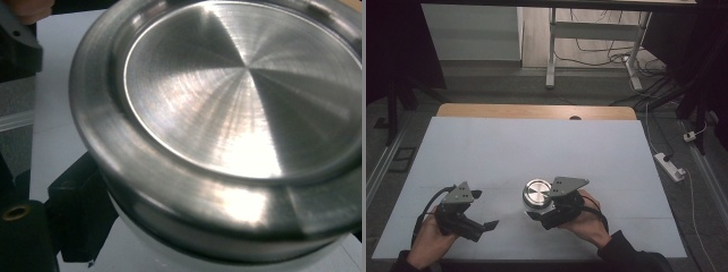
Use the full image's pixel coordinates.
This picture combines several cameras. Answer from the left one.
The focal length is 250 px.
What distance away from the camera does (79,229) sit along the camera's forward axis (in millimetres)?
71

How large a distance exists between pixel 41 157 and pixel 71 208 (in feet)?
0.59

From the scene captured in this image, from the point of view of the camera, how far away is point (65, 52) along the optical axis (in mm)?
331

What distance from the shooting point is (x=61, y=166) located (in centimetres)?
21.6

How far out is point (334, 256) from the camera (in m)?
0.16

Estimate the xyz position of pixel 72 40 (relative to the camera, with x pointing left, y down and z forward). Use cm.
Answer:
(14.8, -13.2, 35.1)

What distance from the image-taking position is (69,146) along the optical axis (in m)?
0.23

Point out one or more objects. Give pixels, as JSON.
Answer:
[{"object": "brushed-metal lid", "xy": [250, 90]}]

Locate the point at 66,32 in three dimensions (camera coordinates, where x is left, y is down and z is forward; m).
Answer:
(0.164, -0.149, 0.366)

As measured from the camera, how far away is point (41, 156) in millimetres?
225

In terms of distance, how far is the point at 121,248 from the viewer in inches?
6.69

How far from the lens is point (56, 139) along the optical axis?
238 mm
